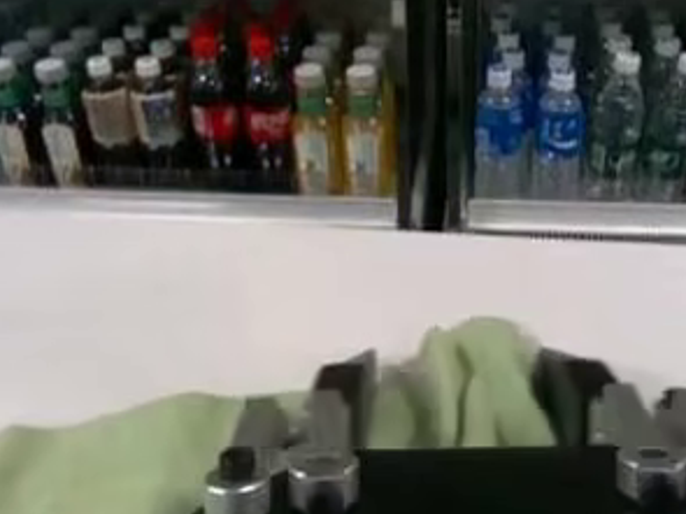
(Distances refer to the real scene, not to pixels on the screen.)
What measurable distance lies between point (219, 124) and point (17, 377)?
858mm

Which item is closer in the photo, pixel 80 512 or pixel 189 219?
pixel 80 512

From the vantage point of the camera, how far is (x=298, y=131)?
1069 mm

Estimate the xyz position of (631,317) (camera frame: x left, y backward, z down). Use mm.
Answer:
(-96, -248, 20)

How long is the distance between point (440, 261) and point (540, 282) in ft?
0.123

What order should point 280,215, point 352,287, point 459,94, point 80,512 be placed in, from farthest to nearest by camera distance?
point 280,215, point 459,94, point 352,287, point 80,512

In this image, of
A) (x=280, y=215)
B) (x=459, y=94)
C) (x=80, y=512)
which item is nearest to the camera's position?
(x=80, y=512)

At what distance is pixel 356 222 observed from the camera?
3.558 feet

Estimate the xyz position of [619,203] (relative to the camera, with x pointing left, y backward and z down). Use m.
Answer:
(-0.375, -1.004, -0.072)

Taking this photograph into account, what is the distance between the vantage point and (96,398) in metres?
0.241

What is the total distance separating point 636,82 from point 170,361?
85.3 centimetres

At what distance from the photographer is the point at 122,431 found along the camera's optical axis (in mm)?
257

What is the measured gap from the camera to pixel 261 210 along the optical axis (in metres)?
1.091

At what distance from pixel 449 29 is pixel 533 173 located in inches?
10.10

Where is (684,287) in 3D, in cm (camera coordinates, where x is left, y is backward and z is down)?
(-12.0, -25.8, 1.1)

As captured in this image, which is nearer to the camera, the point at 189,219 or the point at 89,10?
the point at 189,219

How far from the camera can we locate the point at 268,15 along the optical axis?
43.85 inches

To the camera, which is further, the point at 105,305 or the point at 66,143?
the point at 66,143

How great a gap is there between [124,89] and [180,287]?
0.867 meters

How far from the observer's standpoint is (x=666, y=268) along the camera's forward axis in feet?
0.877

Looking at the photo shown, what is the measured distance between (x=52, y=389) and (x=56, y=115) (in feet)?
3.161

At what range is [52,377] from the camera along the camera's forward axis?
0.817ft

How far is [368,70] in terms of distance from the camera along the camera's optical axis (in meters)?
1.019
